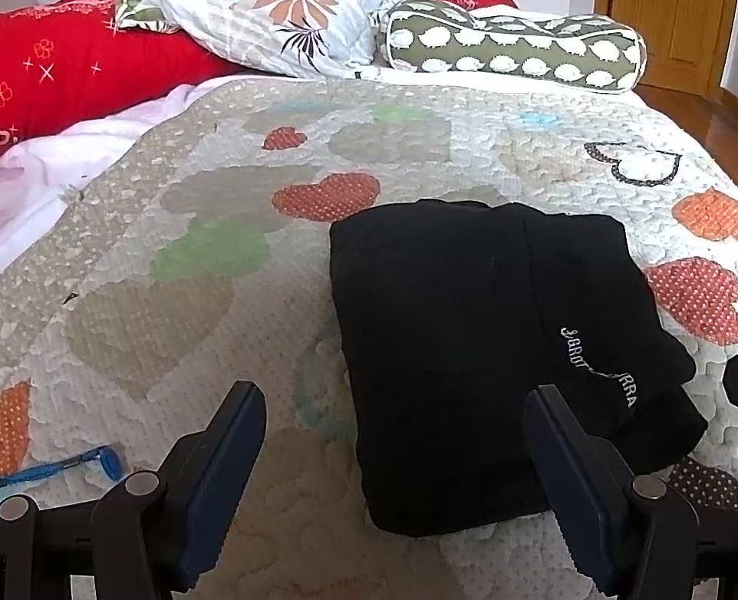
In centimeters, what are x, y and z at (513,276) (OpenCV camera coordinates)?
(7.8, -1.2, 24.8)

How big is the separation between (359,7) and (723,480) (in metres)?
0.838

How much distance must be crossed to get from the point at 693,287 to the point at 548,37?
0.487 meters

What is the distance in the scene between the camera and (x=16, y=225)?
382 millimetres

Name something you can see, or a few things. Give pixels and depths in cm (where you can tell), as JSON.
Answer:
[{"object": "green pillow", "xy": [515, 43], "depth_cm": 59.3}, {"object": "heart-patterned quilt", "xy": [215, 254], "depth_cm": 34.0}, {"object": "floral pillow", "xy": [277, 1], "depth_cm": 60.6}, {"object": "blue cord", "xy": [39, 473]}]

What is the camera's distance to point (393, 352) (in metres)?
0.207

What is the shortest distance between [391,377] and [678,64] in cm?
315.7

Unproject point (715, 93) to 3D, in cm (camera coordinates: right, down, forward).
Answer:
(226.2, -133.5, 226.4)

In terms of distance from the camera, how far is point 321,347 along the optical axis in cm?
26.7

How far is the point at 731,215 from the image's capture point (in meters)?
0.335

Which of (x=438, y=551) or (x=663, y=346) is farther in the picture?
(x=663, y=346)

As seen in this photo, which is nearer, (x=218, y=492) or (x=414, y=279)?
(x=218, y=492)

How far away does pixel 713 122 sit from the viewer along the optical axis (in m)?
1.959

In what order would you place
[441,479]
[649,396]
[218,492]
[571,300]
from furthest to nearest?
[571,300] > [649,396] > [441,479] > [218,492]

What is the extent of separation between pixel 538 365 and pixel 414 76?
0.556 meters

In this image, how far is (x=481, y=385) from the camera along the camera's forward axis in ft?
0.632

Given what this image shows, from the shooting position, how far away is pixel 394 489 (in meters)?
0.163

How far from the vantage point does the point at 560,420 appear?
96mm
